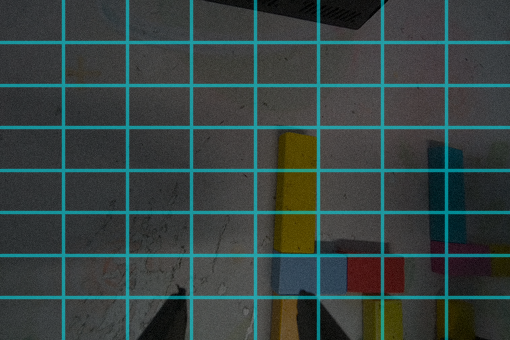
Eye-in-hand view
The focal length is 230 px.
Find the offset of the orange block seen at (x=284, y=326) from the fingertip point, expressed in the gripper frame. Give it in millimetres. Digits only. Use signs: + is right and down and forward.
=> (31, 89, 37)
